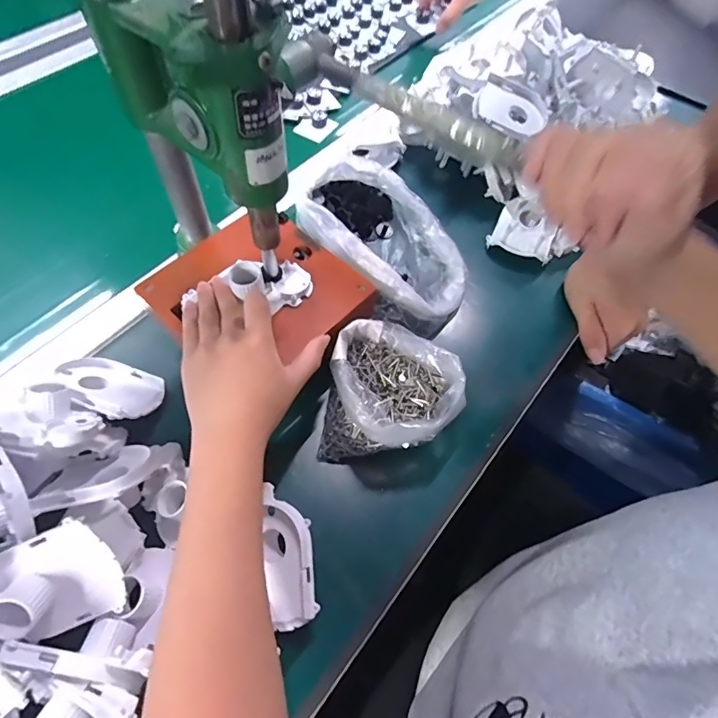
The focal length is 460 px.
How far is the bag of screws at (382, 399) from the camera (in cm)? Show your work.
Edge pixels: (328, 399), (465, 398)
Actual span ≈ 12.2 cm
Span in the image = √((465 - 328)² + (399 - 398)²) = 137 px
Depth = focal length · actual span / span in the image = 460 · 12.2 / 137 = 41.0 cm
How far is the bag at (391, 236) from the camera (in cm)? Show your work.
Edge pixels: (322, 174), (454, 315)
Actual span ≈ 21.1 cm
Span in the image = √((454 - 322)² + (315 - 174)²) = 193 px
Depth = focal length · actual span / span in the image = 460 · 21.1 / 193 = 50.3 cm
